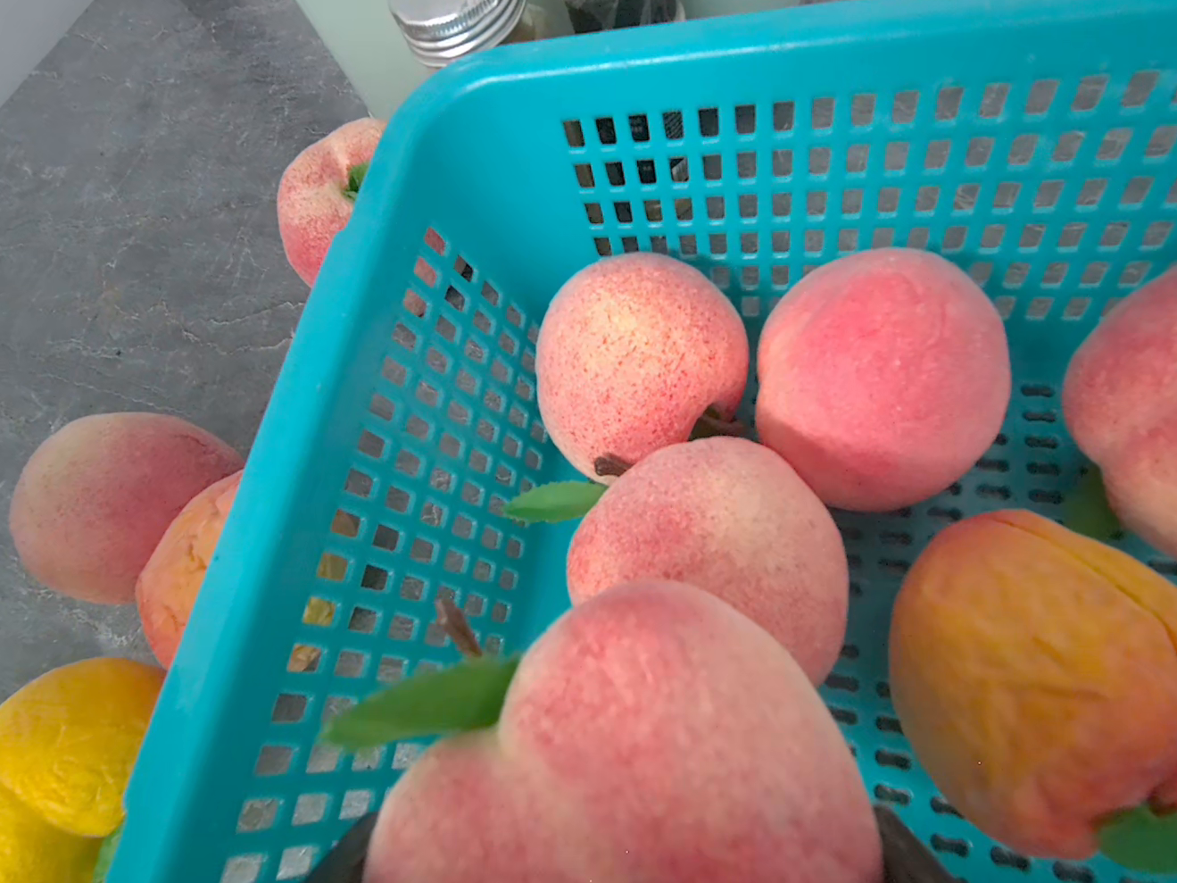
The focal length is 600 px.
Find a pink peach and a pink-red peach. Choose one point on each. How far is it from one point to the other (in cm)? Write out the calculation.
Pink peach: pixel (710, 516), depth ≈ 14.6 cm
Pink-red peach: pixel (883, 367), depth ≈ 15.4 cm
Offset in the image plane ≈ 5.8 cm
Depth offset = 15.4 - 14.6 = 0.8 cm
Straight-line distance = sqrt(offset in the image plane^2 + depth offset^2) = sqrt(5.8^2 + 0.8^2) = 5.9 cm
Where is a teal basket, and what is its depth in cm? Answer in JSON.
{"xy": [1067, 129], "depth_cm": 15.3}
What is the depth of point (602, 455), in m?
0.18
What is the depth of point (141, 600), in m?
0.20
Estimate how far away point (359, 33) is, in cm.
26.8
